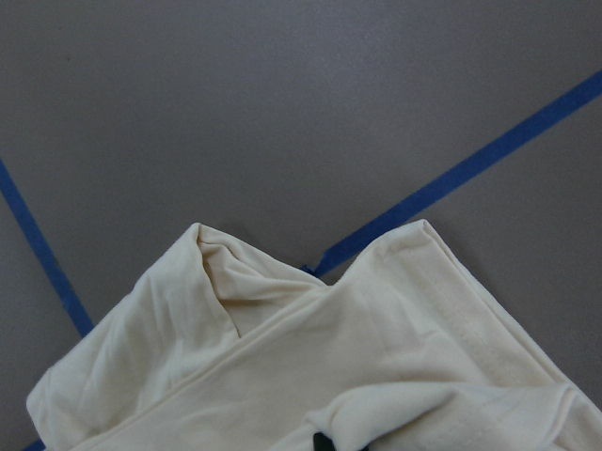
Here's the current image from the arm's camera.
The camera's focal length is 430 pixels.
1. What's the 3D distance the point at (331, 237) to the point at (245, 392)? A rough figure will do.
Around 0.09 meters.
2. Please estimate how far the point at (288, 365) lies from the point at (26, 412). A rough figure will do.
Around 0.16 meters.
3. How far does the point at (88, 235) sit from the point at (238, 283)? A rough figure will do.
Around 0.10 meters.
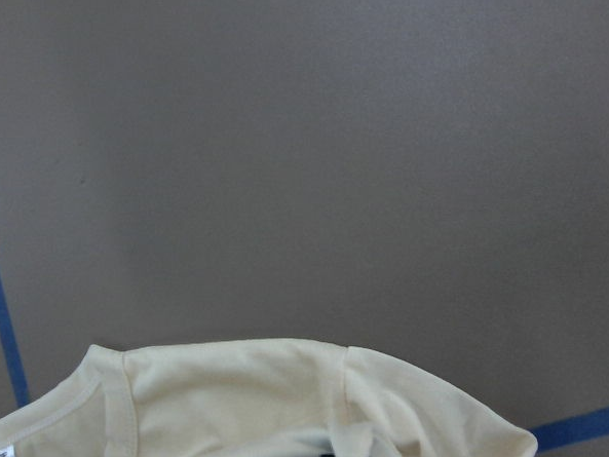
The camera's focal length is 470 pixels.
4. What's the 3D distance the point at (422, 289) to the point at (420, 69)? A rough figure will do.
Around 0.10 meters.
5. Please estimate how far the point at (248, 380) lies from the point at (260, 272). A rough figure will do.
Around 0.05 meters.
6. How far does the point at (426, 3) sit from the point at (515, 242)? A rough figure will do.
Around 0.12 meters.
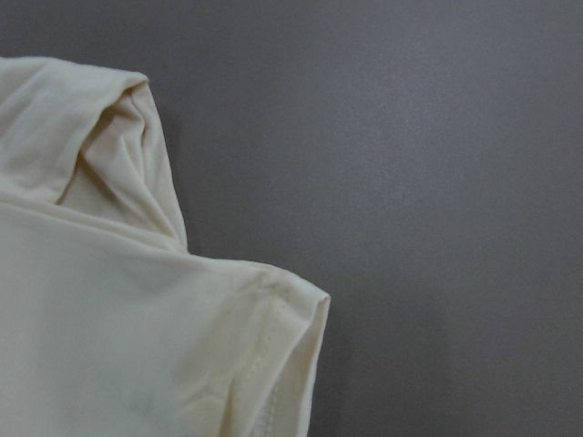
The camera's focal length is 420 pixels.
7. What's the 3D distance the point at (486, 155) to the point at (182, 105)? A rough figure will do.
Around 0.15 meters.
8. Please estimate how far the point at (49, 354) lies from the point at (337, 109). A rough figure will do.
Around 0.15 meters.
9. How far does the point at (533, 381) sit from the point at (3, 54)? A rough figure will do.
Around 0.27 meters.
